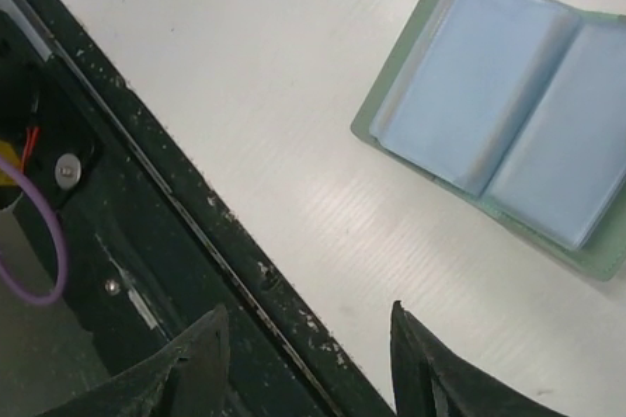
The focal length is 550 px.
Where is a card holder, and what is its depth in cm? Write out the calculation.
Pixel: (562, 117)
Opposite edges: (497, 220), (607, 16)
Size in pixels = sqrt((607 - 497)^2 + (220 - 16)^2) = 232 px
Real size ≈ 10.2 cm
Distance from the camera = focal length * real size / size in pixels = 550 * 10.2 / 232 = 24.2 cm
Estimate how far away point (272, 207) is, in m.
0.342
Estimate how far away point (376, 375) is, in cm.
30.6
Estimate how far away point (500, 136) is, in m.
0.264
